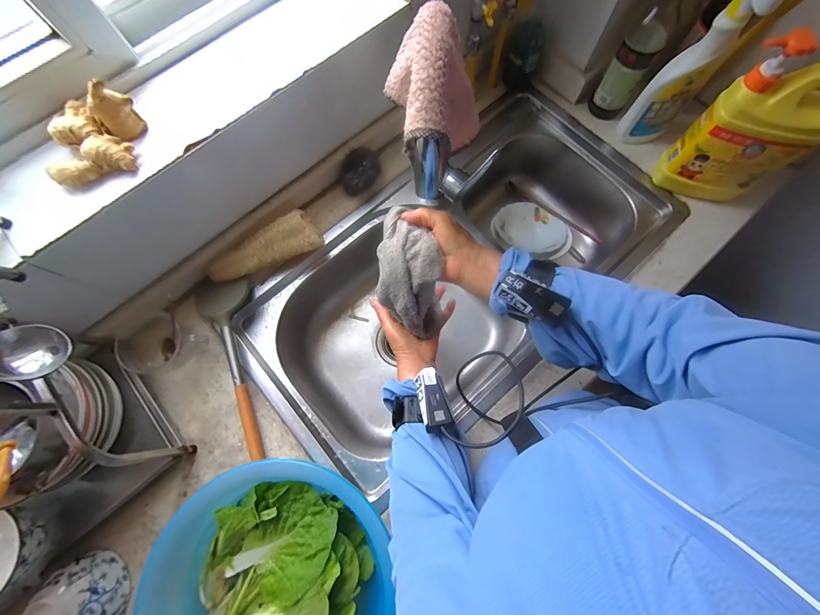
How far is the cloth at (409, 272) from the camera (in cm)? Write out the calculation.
Edge pixels: (407, 209), (405, 327)
Physical span ≈ 15.6 cm
Span in the image = √((407 - 405)² + (327 - 209)²) = 118 px
Focal length ≈ 350 px
Depth = focal length × physical span / span in the image = 350 × 15.6 / 118 = 46.3 cm
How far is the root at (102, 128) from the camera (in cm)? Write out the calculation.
Edge pixels: (90, 79), (90, 186)
Physical span ≈ 12.6 cm
Span in the image = 186 - 79 = 107 px
Depth = focal length × physical span / span in the image = 350 × 12.6 / 107 = 41.2 cm
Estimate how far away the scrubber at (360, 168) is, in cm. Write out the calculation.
Edge pixels: (360, 146), (360, 194)
Physical span ≈ 8.8 cm
Span in the image = 194 - 146 = 48 px
Depth = focal length × physical span / span in the image = 350 × 8.8 / 48 = 64.2 cm
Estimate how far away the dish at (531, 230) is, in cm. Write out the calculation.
Edge pixels: (491, 220), (572, 243)
Physical span ≈ 18.6 cm
Span in the image = √((572 - 491)² + (243 - 220)²) = 84 px
Depth = focal length × physical span / span in the image = 350 × 18.6 / 84 = 77.5 cm
